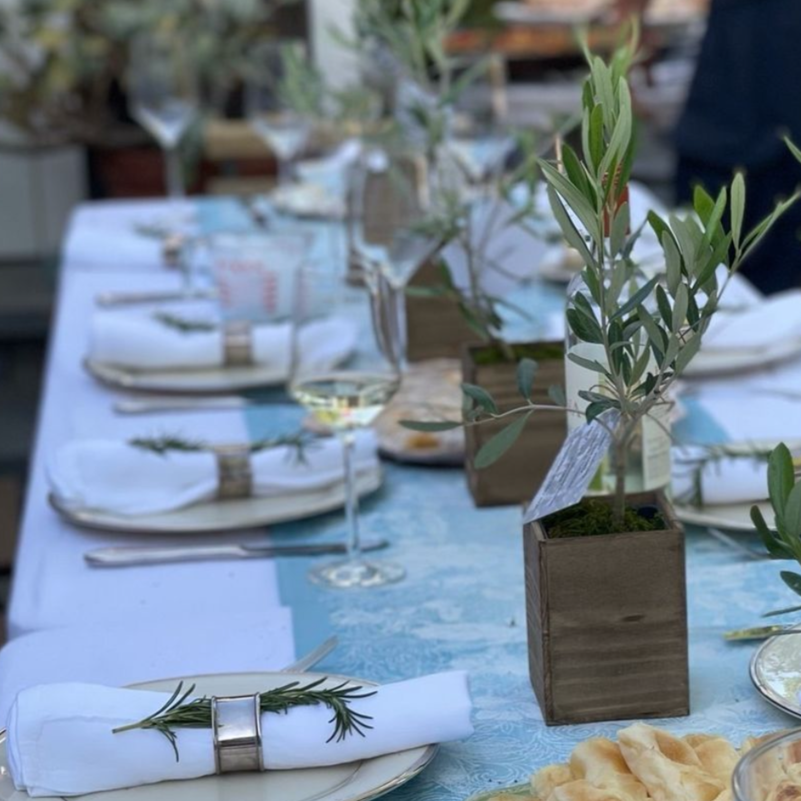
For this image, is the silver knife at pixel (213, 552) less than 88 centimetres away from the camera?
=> no
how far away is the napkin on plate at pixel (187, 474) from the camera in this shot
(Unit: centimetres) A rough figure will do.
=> 186 centimetres
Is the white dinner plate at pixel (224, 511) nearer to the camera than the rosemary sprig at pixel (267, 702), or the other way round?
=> the rosemary sprig
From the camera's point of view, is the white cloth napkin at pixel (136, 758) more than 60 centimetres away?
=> yes
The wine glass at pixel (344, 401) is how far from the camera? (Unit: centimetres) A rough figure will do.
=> 172 centimetres
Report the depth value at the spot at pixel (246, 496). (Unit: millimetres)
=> 1868 millimetres
